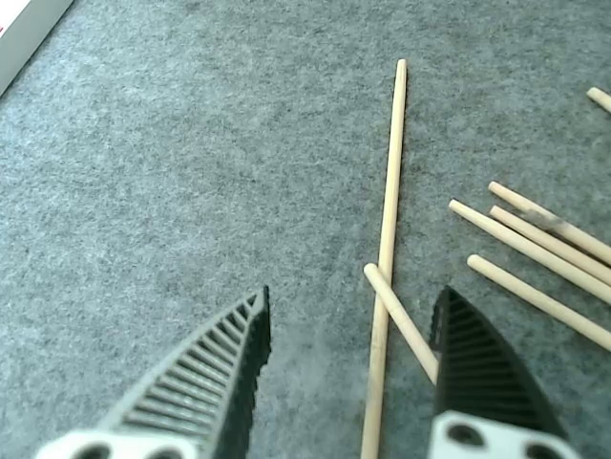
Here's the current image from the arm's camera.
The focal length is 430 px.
please estimate depth for point 186,103
Give it in cm.
=> 23.3
depth of point 62,38
Give it in cm.
=> 27.2
what depth is point 527,410 at
Give it in cm.
=> 8.0
So how far away from us is point 84,240 in this picture, in cm?
=> 20.5
I'd like the distance from the camera to point 525,58. Give it in cm.
=> 21.4
